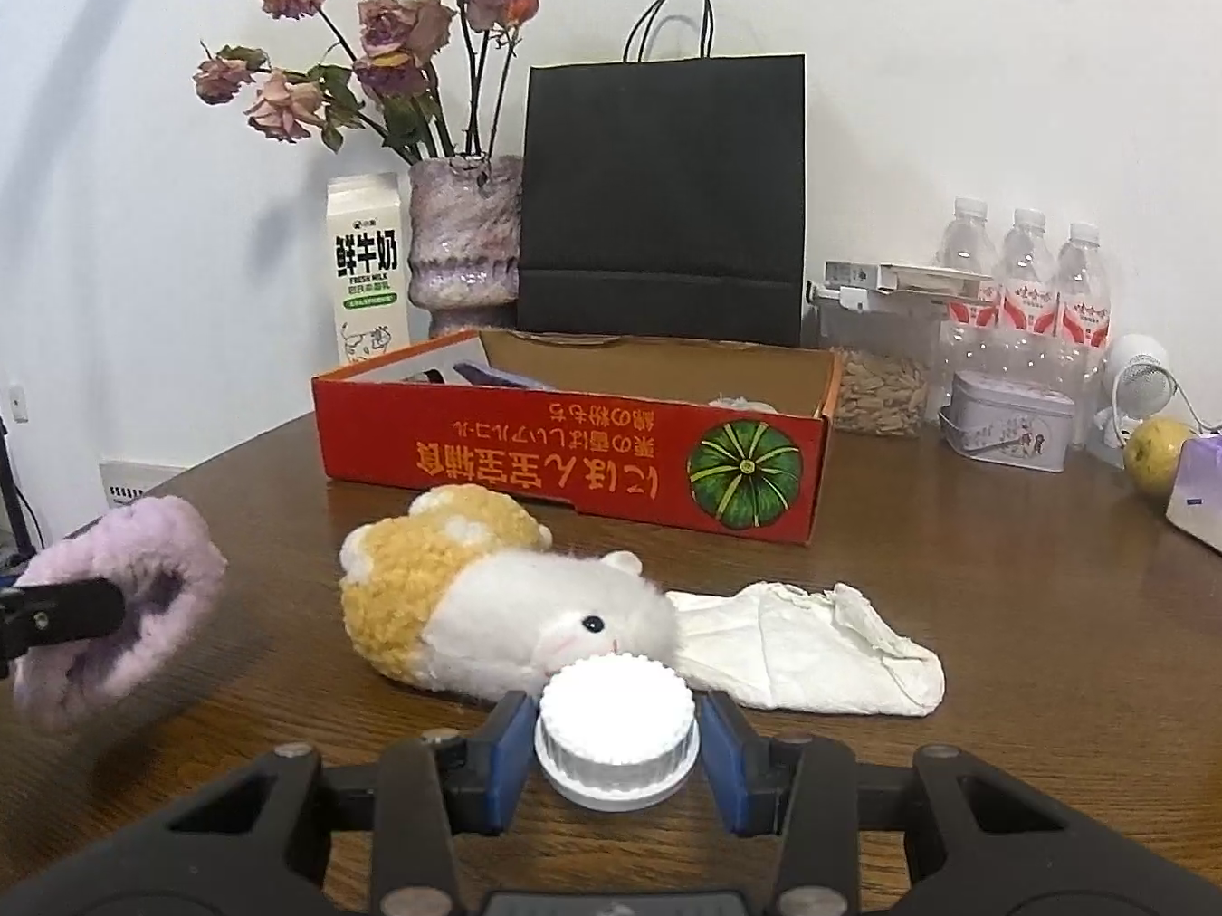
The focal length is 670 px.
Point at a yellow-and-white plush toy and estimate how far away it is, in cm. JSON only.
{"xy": [457, 600], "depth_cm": 20.7}
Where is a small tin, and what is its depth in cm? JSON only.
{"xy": [995, 421], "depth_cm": 48.2}
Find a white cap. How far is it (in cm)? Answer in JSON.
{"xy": [617, 739], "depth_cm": 13.4}
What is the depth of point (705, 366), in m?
0.541
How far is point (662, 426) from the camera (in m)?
0.340
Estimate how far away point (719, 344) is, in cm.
52.8
